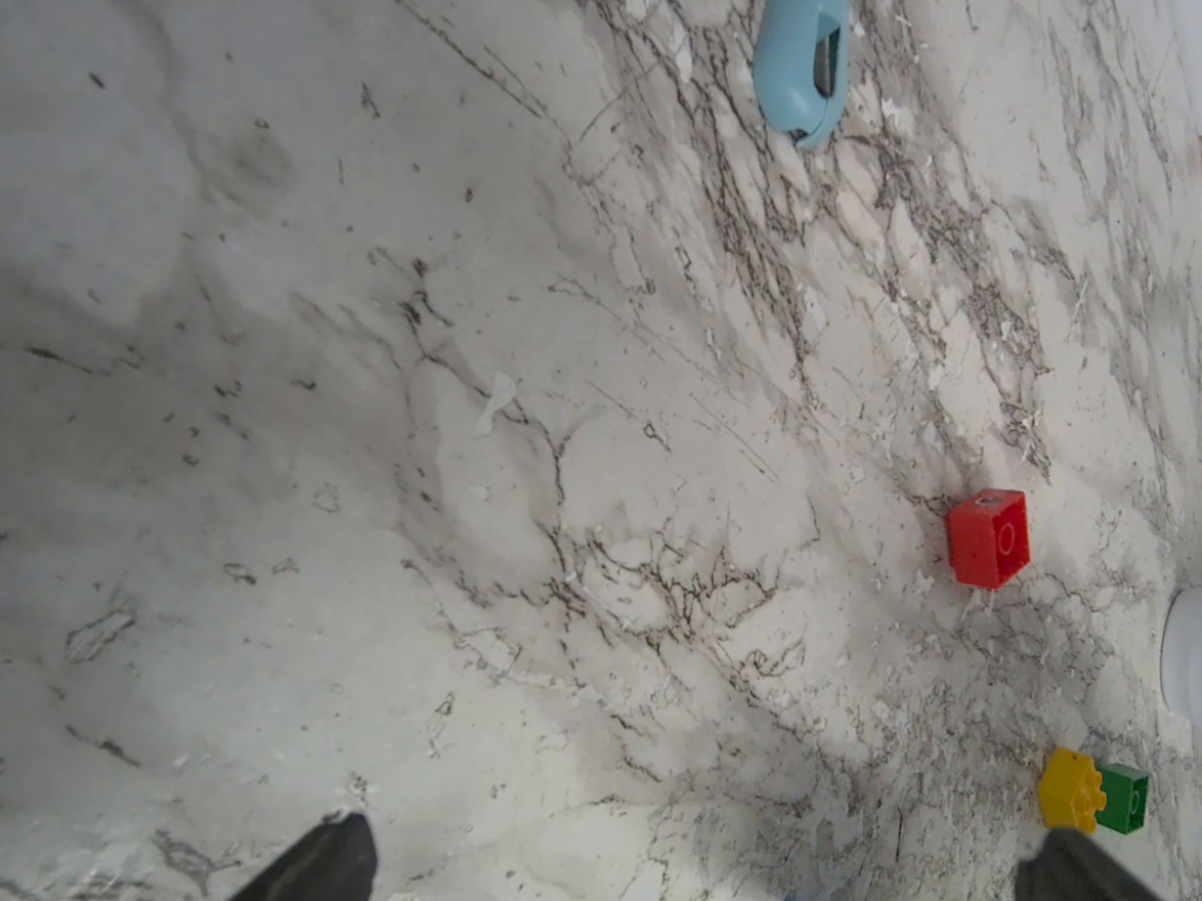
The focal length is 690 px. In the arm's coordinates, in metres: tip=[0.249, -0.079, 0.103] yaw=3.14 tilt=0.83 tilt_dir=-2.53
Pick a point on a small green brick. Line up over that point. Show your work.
Small green brick: at (1120, 796)
Spot straight below the gripper: (432, 680)
Error right in the picture ≈ 0.403 m
Error up in the picture ≈ -0.148 m
Picture right, in the arm's axes = (cos(yaw), sin(yaw)) = (cos(3.14), sin(3.14)) = (-1.000, 0.002)
Picture up, in the arm's axes = (-sin(yaw), cos(yaw)) = (-0.002, -1.000)
Move = error right × picture right + error up × picture up = 0.403 × (-1.000, 0.002) + (-0.148) × (-0.002, -1.000) = (-0.403, 0.149) m
Target = tip + move = (0.249, -0.079) + (-0.403, 0.149) = (-0.154, 0.070) m
Distance to move = √((-0.403)² + 0.149²) = 0.430 m
Lined up already (within 0.02 m)? 0.430 ≥ 0.02, so no
